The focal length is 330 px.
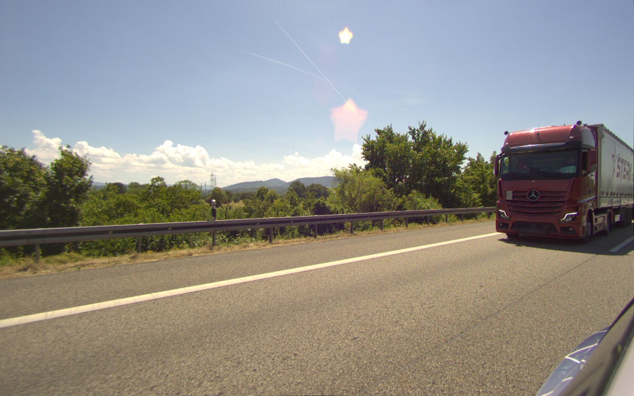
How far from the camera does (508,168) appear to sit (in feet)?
38.8

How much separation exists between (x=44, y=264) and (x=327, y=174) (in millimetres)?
17524

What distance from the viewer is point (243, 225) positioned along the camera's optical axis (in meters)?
9.89

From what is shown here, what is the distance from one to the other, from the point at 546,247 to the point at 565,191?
2000 millimetres

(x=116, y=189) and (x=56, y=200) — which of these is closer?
(x=56, y=200)

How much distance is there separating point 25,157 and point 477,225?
18.6 m

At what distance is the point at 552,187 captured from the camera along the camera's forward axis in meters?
10.5

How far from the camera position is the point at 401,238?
11.5m

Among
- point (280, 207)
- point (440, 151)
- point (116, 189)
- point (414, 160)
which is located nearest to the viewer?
point (116, 189)

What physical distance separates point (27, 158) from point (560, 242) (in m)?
17.7

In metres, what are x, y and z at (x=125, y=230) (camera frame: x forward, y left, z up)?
(7.88, 4.49, -0.85)

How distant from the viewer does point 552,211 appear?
1064cm

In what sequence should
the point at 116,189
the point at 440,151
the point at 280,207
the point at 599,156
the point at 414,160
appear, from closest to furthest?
the point at 599,156 → the point at 116,189 → the point at 280,207 → the point at 414,160 → the point at 440,151

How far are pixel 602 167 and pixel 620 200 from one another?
13.3 feet

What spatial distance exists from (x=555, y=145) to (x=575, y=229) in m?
2.65

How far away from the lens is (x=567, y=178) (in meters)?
10.3

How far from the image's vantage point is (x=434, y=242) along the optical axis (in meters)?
10.3

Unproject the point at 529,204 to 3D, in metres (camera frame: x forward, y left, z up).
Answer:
(11.16, -7.37, -0.34)

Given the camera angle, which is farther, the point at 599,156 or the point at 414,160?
the point at 414,160

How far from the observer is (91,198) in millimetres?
12390

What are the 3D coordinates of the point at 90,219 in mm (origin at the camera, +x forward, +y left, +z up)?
(11759, 7955, -872)

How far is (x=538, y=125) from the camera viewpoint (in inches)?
448

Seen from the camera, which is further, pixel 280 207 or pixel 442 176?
pixel 442 176
